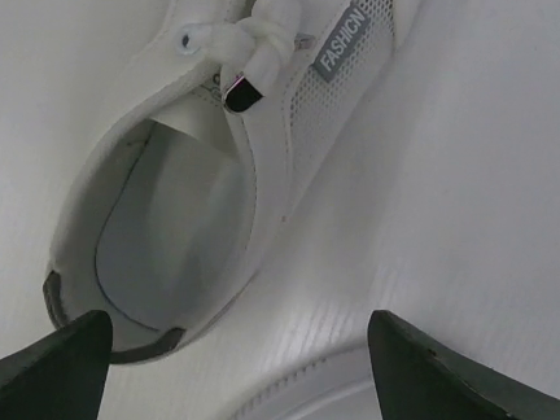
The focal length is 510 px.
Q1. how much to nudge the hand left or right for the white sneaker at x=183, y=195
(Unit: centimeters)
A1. Left 2.6 centimeters

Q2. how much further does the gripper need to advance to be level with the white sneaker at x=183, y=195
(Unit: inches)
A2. 3.3 inches

